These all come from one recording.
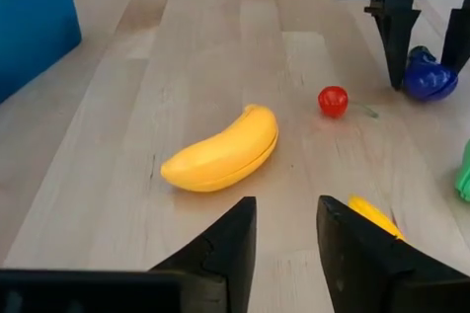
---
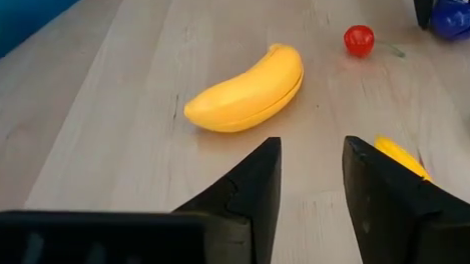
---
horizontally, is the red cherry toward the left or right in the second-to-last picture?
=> right
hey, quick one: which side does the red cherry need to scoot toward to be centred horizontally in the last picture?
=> left
